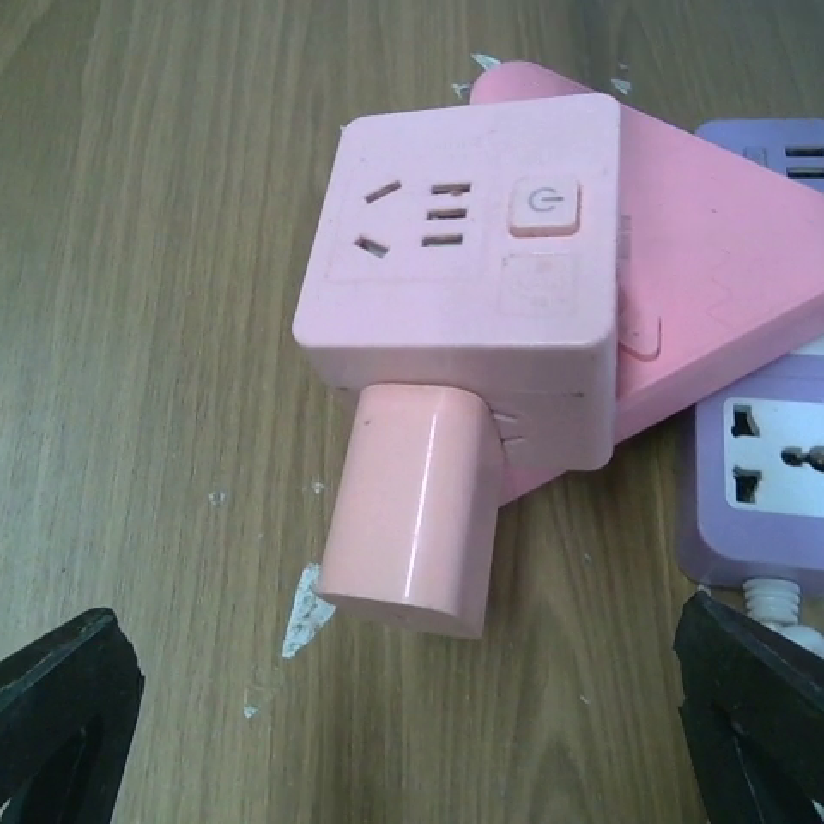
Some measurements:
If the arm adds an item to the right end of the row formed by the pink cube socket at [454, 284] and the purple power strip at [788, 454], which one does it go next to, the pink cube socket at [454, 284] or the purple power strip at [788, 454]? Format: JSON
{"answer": "the purple power strip"}
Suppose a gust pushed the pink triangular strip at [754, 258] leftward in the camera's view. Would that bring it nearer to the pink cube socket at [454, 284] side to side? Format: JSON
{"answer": "yes"}
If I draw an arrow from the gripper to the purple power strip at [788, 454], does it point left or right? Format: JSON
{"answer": "right"}
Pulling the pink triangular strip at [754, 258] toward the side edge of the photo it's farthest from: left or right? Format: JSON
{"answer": "left"}
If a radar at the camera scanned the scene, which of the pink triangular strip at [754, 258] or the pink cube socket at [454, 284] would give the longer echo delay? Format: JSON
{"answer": "the pink triangular strip"}
